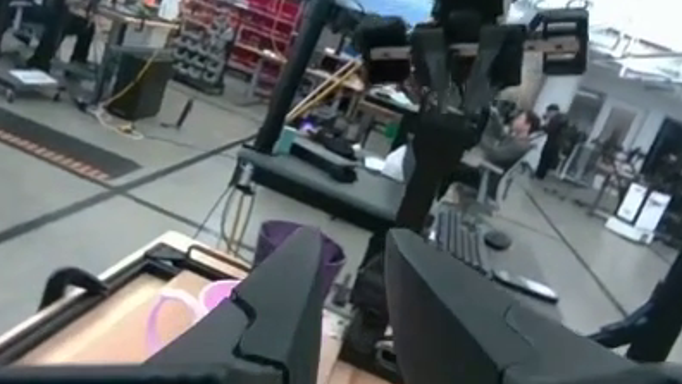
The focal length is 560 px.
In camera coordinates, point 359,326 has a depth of 0.86 m.
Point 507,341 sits 0.07 m from the camera.
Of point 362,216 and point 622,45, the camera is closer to point 362,216.
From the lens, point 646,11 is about 4.66 m away.
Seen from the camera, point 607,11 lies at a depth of 4.73 m.
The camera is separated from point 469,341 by 0.07 m.
